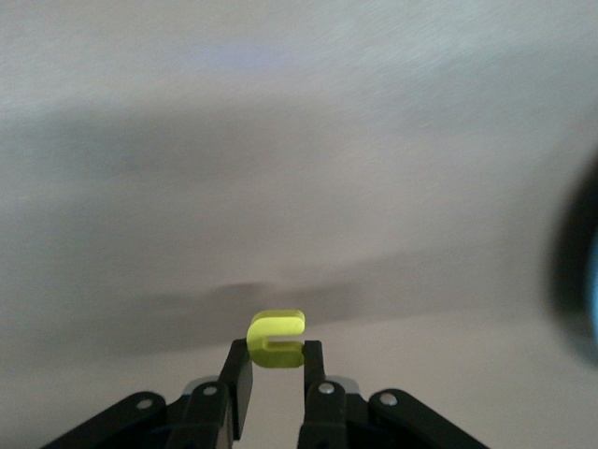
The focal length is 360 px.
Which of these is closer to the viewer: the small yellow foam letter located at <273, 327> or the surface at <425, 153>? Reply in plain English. Comparing the small yellow foam letter located at <273, 327> and the surface at <425, 153>, the smaller distance from the camera belongs to the small yellow foam letter located at <273, 327>.
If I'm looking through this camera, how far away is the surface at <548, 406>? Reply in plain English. The surface at <548, 406> is at a depth of 24 centimeters.
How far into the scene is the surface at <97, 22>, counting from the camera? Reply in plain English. In camera coordinates, the surface at <97, 22> has a depth of 15 centimeters.
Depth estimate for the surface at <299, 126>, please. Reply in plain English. The surface at <299, 126> lies at roughly 17 centimeters from the camera.
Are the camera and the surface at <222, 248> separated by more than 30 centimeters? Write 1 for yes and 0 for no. 0
